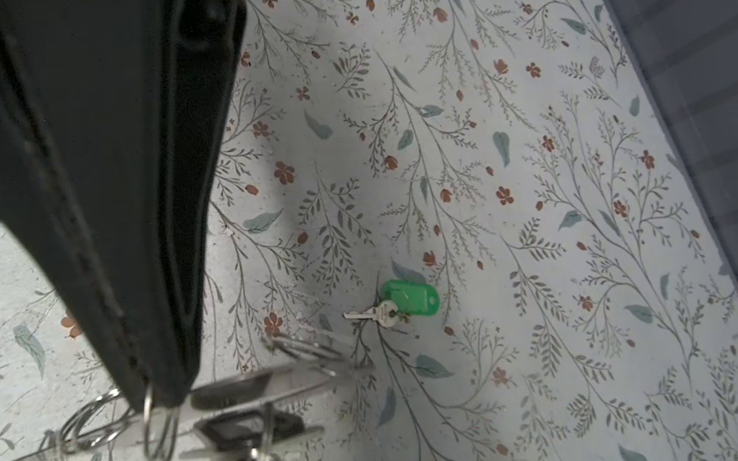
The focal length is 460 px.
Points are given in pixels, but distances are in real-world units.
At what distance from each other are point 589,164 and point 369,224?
25.3 centimetres

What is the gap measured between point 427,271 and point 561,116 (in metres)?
0.229

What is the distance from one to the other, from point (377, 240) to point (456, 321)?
84mm

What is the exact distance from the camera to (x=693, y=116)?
0.590 meters

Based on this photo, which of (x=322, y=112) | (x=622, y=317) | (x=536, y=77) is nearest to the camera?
(x=322, y=112)

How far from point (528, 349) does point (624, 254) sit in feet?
0.492

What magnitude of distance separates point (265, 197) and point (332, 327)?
0.098m

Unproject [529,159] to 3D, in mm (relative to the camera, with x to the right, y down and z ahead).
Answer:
(138, -60, 461)

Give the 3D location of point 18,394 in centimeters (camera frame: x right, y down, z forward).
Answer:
(-19.3, 8.6, 21.7)

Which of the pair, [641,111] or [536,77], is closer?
[536,77]

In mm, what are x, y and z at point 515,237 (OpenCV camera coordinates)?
(117, 5, 426)

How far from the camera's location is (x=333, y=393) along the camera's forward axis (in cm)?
31.0

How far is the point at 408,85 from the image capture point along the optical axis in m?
0.417

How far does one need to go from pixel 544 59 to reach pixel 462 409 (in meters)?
0.340

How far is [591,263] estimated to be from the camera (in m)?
0.461

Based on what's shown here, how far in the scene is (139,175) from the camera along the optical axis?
0.182ft

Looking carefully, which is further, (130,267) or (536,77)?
(536,77)

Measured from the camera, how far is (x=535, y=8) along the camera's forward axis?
53.0 cm

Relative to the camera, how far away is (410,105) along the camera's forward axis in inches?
16.22

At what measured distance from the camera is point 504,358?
1.268 feet

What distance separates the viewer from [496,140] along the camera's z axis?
44.9 centimetres

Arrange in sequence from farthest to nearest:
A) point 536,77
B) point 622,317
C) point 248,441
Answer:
1. point 536,77
2. point 622,317
3. point 248,441

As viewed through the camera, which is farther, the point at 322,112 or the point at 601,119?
the point at 601,119
